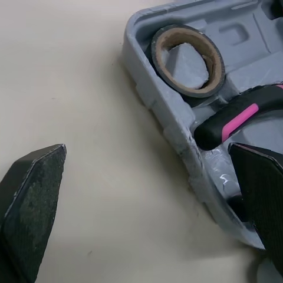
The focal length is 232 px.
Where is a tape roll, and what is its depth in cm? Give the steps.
Position in the image: (187, 56)
Opposite edges: (158, 31), (217, 90)
Size in the image = √((217 - 158)² + (90 - 31)²) = 83 px
Physical size ≈ 4.1 cm
Depth = focal length · physical size / size in the image = 232 · 4.1 / 83 = 11.5 cm
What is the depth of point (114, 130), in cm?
10.8
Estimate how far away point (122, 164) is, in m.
0.10
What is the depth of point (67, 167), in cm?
9.8
